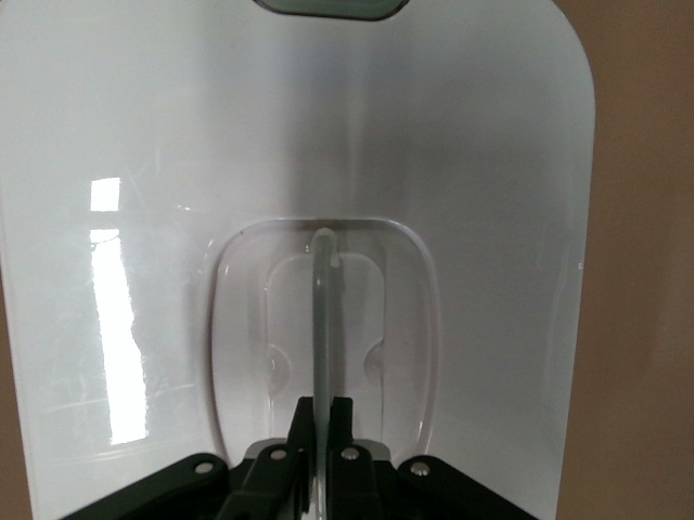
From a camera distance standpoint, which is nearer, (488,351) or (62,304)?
(62,304)

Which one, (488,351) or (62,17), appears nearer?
(62,17)

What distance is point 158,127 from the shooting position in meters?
0.16

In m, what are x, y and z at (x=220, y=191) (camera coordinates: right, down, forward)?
(-0.051, -0.029, 0.167)

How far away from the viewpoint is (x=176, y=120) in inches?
6.29

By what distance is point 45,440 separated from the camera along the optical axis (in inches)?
6.62

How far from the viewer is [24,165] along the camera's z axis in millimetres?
153

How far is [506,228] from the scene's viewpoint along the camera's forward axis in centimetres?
19.0

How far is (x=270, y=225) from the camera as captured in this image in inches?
6.67

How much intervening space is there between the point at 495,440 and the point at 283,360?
0.11 meters

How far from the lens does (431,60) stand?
0.560 ft

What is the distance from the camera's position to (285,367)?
17.7 centimetres

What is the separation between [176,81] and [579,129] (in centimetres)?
17.2

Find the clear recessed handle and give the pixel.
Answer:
(323,314)

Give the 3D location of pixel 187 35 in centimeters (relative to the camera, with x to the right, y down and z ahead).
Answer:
(-6.1, -8.6, 15.5)

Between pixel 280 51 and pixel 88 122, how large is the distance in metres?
0.08

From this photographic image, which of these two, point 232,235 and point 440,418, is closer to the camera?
point 232,235

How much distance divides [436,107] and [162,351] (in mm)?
151
